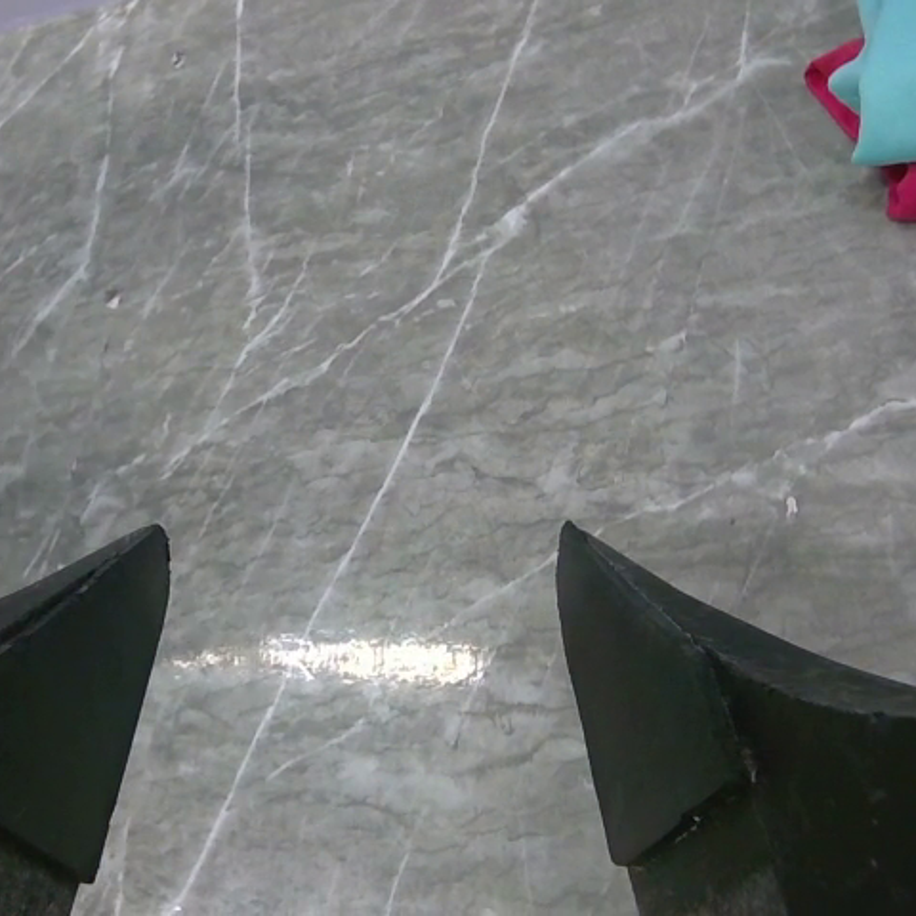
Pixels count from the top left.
To reach the turquoise cloth at (911, 84), the hand has to go right.
The turquoise cloth at (911, 84) lies ahead of the gripper tips, along the gripper axis, by 20 cm.
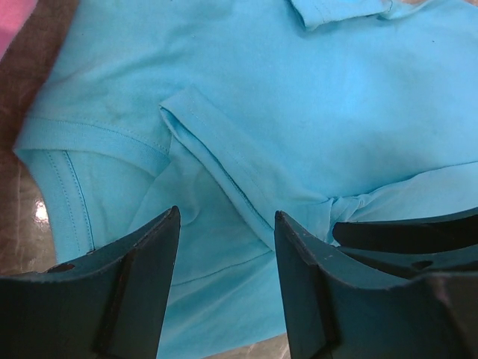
The turquoise cloth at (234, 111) lies ahead of the gripper tips, along the gripper axis, by 9 cm.
